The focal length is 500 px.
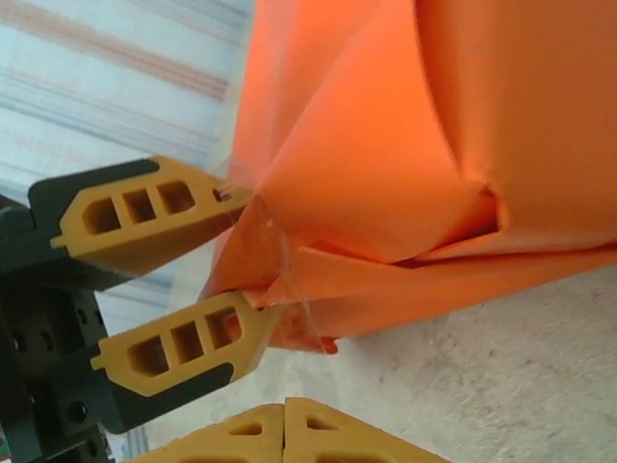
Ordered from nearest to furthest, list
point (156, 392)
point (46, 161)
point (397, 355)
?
point (156, 392) < point (397, 355) < point (46, 161)

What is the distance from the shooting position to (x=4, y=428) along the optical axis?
0.416 ft

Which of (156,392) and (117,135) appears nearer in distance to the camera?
(156,392)

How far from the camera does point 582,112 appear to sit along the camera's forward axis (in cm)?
8.9

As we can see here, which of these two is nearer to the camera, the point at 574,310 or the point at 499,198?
the point at 499,198

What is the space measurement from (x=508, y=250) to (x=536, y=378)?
54 millimetres

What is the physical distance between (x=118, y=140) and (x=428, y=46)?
2.206ft

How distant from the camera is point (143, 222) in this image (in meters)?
0.15

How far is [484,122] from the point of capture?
80 millimetres

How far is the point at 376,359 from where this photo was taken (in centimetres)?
20.5

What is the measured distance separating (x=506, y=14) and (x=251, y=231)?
0.08 meters

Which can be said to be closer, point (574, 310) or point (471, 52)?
point (471, 52)

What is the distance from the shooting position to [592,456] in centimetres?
11.8

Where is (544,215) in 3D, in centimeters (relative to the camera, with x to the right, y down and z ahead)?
(4.0, -0.3, 8.7)

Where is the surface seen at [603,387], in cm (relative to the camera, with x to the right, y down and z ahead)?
(7.0, 3.7, 12.0)

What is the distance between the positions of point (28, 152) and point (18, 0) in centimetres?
19.2

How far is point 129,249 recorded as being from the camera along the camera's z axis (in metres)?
0.15

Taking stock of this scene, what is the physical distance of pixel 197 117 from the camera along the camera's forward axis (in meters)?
0.72

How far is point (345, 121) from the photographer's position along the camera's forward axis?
0.10 meters

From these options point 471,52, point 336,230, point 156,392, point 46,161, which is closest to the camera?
point 471,52

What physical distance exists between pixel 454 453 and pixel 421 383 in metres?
0.03

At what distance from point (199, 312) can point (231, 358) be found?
0.02 meters

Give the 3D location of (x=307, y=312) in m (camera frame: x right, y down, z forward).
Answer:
(-0.001, 0.028, 0.170)
